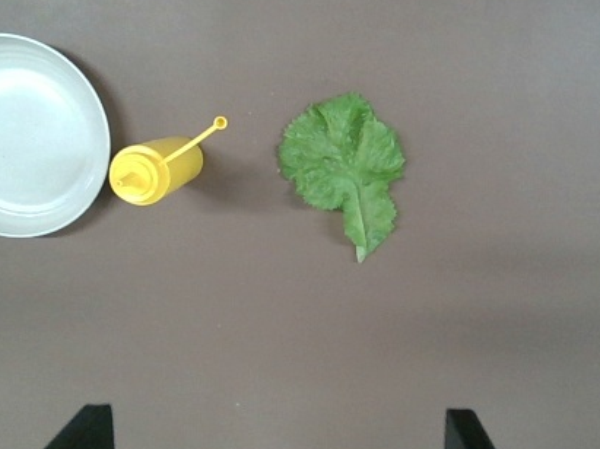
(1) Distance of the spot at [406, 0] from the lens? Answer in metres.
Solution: Maybe 0.543 meters.
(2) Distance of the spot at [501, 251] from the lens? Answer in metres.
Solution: Maybe 0.595 meters.
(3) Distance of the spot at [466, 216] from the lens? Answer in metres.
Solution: Maybe 0.588 meters.
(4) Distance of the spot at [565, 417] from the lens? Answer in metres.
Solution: Maybe 0.635 meters.
